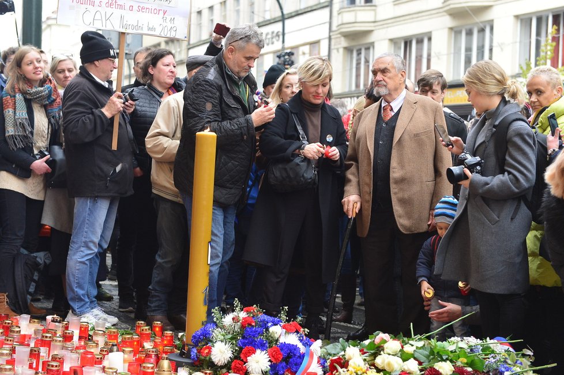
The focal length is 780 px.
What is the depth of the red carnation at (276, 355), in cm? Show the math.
Opposite edges: (271, 347), (279, 362)
Physical size ≈ 8.1 cm
Size in the image = sqrt((279 - 271)^2 + (362 - 347)^2) = 17 px
Distance from the camera = focal length * physical size / size in the image = 780 * 8.1 / 17 = 371.6 cm
